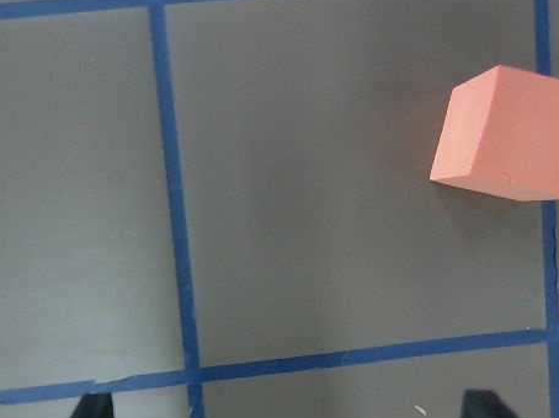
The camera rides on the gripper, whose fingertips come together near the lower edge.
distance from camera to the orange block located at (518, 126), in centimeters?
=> I'd say 31.3 cm.
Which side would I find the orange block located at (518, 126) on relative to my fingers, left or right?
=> Right, judging by the image.
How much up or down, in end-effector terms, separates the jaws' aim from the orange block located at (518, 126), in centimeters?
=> 8.1 cm up relative to the gripper axis.
